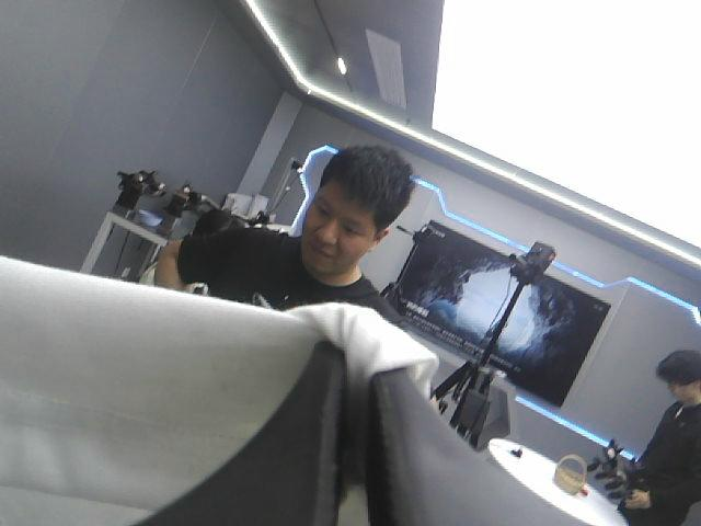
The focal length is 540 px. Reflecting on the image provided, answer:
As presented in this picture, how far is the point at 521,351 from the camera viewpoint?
475.3 cm

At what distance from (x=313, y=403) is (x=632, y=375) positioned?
518.5 cm

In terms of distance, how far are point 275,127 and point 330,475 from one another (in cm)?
542.4

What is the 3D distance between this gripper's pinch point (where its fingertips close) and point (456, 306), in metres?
5.111

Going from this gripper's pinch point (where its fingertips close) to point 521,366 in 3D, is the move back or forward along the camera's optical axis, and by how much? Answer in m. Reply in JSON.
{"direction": "forward", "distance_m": 4.623}

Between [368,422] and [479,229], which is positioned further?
[479,229]

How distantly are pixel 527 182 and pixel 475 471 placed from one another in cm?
476.3

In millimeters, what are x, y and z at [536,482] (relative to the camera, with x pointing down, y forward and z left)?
(1257, 2800, -958)

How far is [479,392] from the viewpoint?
190.1 centimetres

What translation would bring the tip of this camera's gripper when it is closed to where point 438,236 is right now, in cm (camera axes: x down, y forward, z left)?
(-4.5, 504.7, -85.4)

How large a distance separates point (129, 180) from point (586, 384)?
154.69 inches

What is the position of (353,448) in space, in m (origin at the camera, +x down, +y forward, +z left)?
(0.041, 0.105, -0.001)

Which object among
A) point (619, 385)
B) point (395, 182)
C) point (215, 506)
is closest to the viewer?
point (215, 506)

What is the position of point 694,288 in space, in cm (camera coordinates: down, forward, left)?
(42.8, 456.6, -288.9)

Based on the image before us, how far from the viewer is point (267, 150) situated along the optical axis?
532.4cm

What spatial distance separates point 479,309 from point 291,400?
515.8 centimetres

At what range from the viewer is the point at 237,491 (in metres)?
0.066

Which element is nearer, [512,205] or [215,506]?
[215,506]

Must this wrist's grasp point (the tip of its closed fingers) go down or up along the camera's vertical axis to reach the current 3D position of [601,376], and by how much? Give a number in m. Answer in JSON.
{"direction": "down", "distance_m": 1.140}

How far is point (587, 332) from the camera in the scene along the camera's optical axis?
466.4 centimetres

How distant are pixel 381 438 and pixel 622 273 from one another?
5.160 meters

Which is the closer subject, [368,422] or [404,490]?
[404,490]

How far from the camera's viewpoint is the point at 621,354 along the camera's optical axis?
459.0 centimetres

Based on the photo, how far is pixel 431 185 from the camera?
5126 mm

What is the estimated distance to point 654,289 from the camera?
4.597 m

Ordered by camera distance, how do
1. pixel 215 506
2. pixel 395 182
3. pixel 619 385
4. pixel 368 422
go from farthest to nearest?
pixel 619 385, pixel 395 182, pixel 368 422, pixel 215 506

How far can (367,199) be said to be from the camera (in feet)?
3.044
